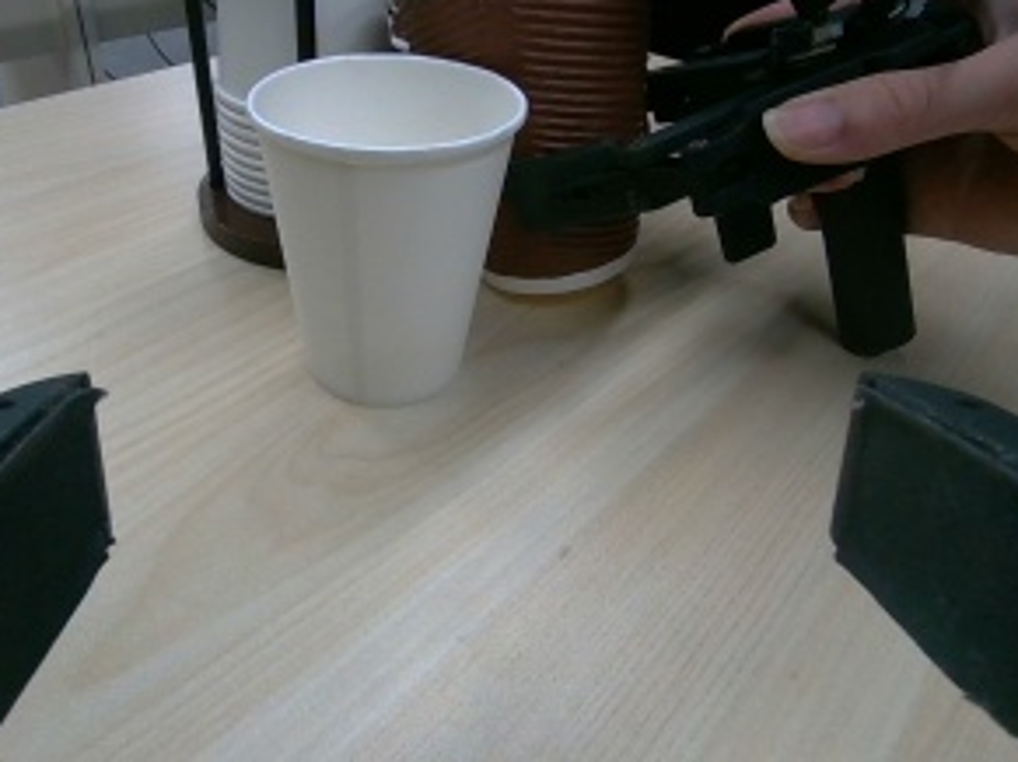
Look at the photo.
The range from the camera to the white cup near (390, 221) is 204 millimetres.
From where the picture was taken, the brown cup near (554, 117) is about 249 millimetres away.
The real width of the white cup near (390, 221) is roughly 64 millimetres.
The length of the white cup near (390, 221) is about 106 millimetres.
